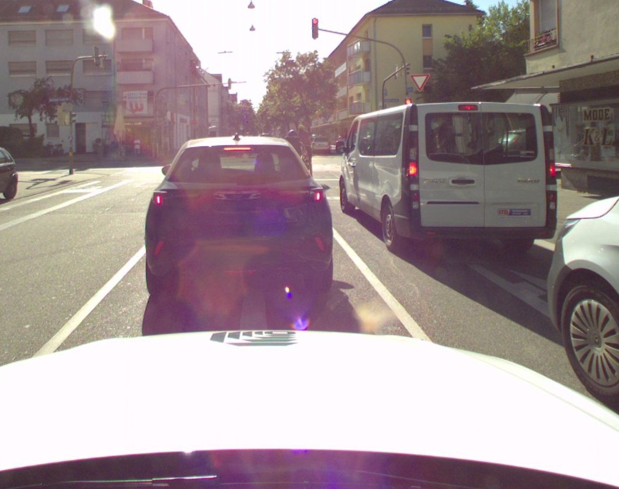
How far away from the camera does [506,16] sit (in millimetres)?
47612

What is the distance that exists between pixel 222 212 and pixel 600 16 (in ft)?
39.3

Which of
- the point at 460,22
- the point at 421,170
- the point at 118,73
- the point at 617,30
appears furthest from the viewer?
the point at 460,22

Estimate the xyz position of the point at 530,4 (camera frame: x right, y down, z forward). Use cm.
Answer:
(646, -696, 1518)

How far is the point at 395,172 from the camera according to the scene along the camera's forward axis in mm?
6822

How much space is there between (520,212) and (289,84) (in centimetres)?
4761

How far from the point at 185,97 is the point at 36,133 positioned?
17355 millimetres

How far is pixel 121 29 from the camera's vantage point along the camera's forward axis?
42650 mm

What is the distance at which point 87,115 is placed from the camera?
1724 inches

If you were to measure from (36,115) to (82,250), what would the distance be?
4339 centimetres

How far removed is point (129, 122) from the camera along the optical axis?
4858cm

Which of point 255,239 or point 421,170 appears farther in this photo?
point 421,170

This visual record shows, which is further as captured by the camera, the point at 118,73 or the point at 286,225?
the point at 118,73

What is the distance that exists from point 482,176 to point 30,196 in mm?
12393

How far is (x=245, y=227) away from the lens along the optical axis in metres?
4.69

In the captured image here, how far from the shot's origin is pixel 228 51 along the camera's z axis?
44.0 m

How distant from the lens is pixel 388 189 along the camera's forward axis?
7138 mm

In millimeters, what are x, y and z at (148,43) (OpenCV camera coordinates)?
(-14132, -17081, 41970)

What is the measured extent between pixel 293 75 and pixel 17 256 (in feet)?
157

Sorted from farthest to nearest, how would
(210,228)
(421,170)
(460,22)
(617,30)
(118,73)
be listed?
(460,22) → (118,73) → (617,30) → (421,170) → (210,228)

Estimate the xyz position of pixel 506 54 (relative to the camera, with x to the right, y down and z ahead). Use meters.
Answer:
(13.99, -13.51, 37.52)

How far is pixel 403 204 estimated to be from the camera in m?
6.56
